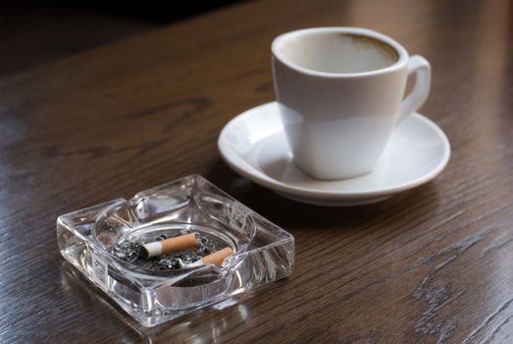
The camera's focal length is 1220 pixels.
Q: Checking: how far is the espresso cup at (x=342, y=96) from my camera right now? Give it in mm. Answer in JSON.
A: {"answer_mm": 675}
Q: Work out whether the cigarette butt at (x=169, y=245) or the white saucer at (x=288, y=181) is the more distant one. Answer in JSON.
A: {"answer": "white saucer"}
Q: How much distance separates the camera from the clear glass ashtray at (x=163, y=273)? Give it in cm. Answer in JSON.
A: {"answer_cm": 59.0}
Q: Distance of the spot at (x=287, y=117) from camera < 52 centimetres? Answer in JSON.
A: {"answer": false}
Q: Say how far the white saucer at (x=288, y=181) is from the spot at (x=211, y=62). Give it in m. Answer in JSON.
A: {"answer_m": 0.216}
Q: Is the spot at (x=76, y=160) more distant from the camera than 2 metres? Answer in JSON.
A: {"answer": false}
